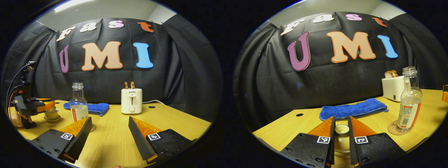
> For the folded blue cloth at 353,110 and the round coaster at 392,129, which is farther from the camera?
The folded blue cloth.
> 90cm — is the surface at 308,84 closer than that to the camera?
Yes.
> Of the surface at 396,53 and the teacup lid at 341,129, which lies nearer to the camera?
The teacup lid at 341,129.
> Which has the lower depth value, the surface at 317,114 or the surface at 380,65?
The surface at 317,114.
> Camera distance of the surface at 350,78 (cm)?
Approximately 50.9cm.
